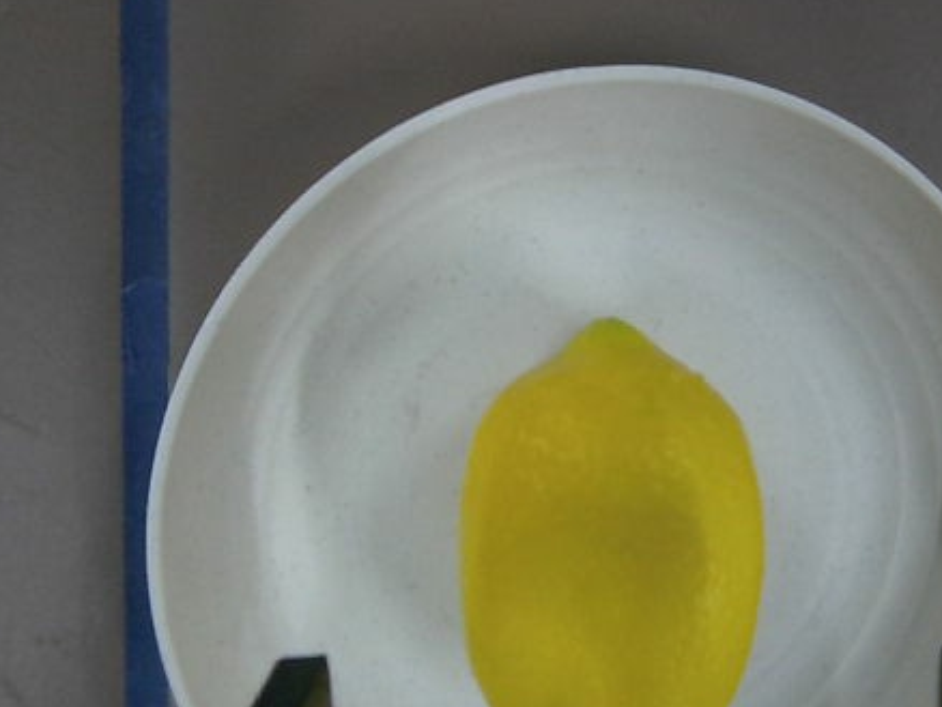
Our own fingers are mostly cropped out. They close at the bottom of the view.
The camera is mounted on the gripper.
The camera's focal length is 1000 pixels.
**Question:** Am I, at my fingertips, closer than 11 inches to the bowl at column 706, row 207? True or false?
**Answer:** True

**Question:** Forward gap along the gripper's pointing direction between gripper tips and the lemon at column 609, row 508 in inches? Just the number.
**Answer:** 0.8

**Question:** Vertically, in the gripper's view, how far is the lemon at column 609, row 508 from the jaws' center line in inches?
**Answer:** 0.8 up

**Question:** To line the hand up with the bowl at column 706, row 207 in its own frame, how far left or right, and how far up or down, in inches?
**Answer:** 0.9 right, 2.9 up

